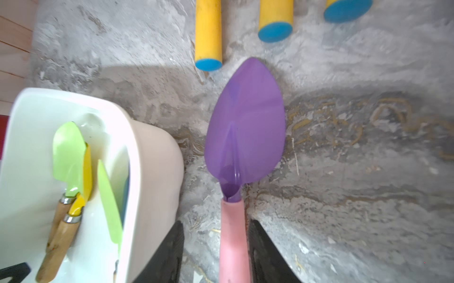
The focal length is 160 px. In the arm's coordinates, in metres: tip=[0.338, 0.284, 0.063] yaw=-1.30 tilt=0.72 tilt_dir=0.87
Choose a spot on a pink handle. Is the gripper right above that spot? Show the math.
Pink handle: at (233, 236)
Going straight down, the gripper lands at: (231, 219)
Error right in the image ~ 0.001 m
Error up in the image ~ -0.011 m
Image right, in the arm's axes = (cos(yaw), sin(yaw)) = (cos(-1.30), sin(-1.30)) = (0.267, -0.964)
Image up, in the arm's axes = (-sin(yaw), cos(yaw)) = (0.964, 0.267)
Move = error right * image right + error up * image up = 0.001 * (0.267, -0.964) + (-0.011) * (0.964, 0.267) = (-0.010, -0.004) m
Target = tip + move = (0.338, 0.284) + (-0.010, -0.004) = (0.328, 0.280) m
Distance to move = sqrt((-0.010)**2 + (-0.004)**2) = 0.011 m
Lined up (within 0.02 m)? 0.011 < 0.02, so yes
